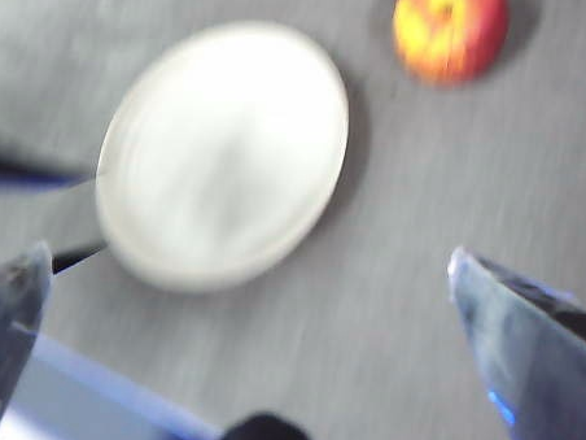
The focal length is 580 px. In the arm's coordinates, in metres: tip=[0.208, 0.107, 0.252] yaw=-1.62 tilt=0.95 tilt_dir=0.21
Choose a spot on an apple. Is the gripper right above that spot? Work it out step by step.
Apple: pixel (450, 9)
Going straight down, the gripper lands at: (397, 405)
Gap right in the picture ≈ 0.067 m
Gap up in the picture ≈ 0.214 m
Picture right, in the arm's axes = (cos(yaw), sin(yaw)) = (cos(-1.62), sin(-1.62)) = (-0.049, -0.999)
Picture up, in the arm's axes = (-sin(yaw), cos(yaw)) = (0.999, -0.049)
Move = gap right × picture right + gap up × picture up = 0.067 × (-0.049, -0.999) + 0.214 × (0.999, -0.049) = (0.211, -0.077) m
New position = tip + move = (0.208, 0.107) + (0.211, -0.077) = (0.419, 0.030) m
Distance to move = √(0.211² + (-0.077)²) = 0.225 m
Lined up (within 0.02 m)? 0.225 ≥ 0.02, so no
